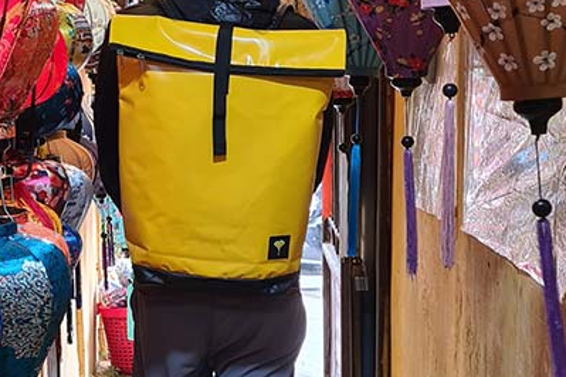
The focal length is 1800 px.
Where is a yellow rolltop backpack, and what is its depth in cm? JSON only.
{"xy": [219, 142], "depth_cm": 301.4}
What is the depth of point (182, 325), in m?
3.24
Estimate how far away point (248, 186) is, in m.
3.04
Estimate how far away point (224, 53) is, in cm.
297.9
